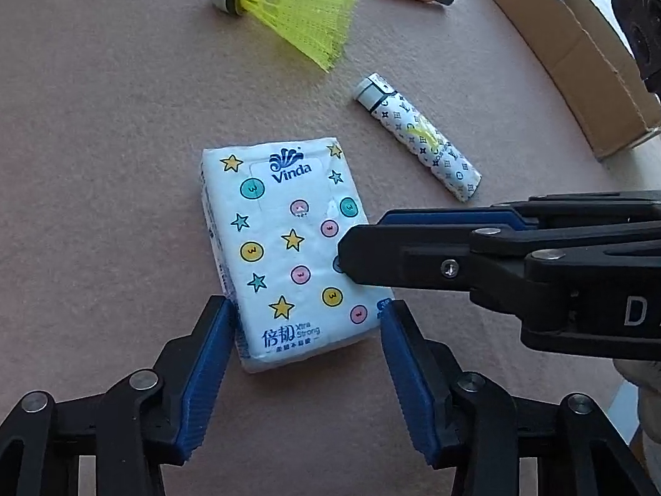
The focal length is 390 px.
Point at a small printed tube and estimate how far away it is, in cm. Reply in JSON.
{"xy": [373, 93], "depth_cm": 19.7}
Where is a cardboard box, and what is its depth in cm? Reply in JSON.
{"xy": [574, 42], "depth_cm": 27.1}
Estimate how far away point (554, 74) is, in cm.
30.5
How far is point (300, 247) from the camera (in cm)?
12.6
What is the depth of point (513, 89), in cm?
27.2
